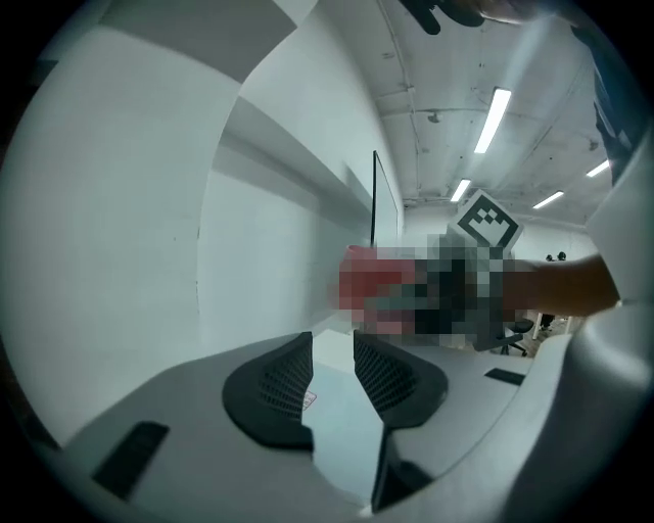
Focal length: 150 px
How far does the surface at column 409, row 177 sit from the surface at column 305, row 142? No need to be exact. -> 3.79 metres
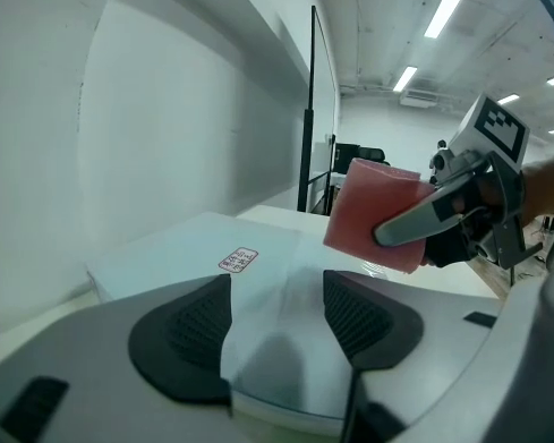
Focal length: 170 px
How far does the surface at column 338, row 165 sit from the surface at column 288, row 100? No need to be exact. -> 1.45 metres
